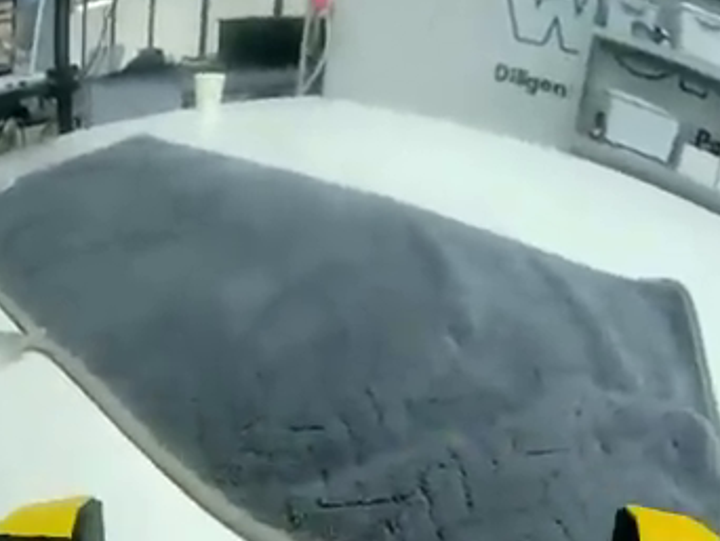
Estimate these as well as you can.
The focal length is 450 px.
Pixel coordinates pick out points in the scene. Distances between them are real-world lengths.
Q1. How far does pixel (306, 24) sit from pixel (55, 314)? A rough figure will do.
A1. Estimated: 2.90 m.

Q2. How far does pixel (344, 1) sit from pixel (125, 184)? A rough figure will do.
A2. Estimated: 2.73 m.

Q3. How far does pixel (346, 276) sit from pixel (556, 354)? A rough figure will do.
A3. Estimated: 0.14 m.

